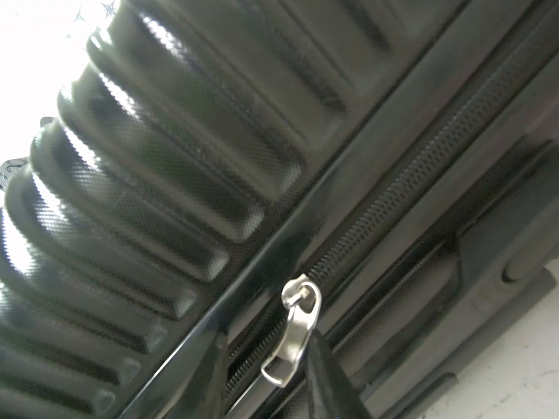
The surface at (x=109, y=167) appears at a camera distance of 2.8 inches.
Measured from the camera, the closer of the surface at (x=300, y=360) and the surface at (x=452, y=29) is the surface at (x=452, y=29).
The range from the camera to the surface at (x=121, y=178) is 2.9 inches.
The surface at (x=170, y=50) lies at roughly 2.5 inches from the camera.
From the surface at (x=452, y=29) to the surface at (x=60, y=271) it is 5.4 inches.
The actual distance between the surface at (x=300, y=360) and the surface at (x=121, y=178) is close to 3.6 inches.
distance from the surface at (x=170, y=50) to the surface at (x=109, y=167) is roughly 1.4 inches
